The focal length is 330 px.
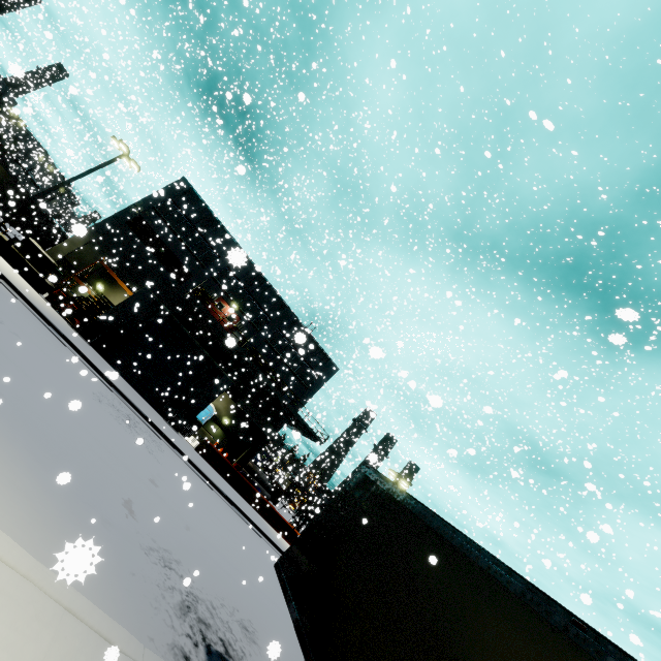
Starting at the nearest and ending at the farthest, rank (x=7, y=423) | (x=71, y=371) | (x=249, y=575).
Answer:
1. (x=7, y=423)
2. (x=249, y=575)
3. (x=71, y=371)

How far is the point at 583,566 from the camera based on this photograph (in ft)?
52.7

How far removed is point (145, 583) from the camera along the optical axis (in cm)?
632

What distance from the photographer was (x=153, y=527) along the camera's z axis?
8547mm

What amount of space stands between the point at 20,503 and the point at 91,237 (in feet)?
97.1

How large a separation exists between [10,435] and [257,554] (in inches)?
509

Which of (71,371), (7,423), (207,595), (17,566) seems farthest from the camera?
(71,371)

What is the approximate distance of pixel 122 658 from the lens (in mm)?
4094

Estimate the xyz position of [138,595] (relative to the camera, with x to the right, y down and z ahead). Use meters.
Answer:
(-3.40, 4.70, 5.86)

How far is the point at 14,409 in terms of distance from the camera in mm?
7383

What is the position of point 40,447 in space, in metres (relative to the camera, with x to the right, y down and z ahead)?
(-6.16, 2.49, 7.02)

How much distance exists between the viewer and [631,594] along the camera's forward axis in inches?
359

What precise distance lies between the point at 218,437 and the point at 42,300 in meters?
17.9

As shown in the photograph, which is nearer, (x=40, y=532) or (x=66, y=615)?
(x=66, y=615)

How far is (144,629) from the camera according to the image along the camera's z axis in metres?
5.29

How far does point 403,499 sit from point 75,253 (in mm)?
32732

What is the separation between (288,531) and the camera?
82.6 ft

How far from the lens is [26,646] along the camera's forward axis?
3244 mm

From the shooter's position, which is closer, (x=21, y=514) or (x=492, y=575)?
(x=492, y=575)

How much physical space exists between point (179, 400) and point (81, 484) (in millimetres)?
16540

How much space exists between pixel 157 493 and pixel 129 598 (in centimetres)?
577

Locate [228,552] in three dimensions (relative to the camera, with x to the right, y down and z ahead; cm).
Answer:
(-377, 820, 1223)

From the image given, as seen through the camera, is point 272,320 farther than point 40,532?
Yes
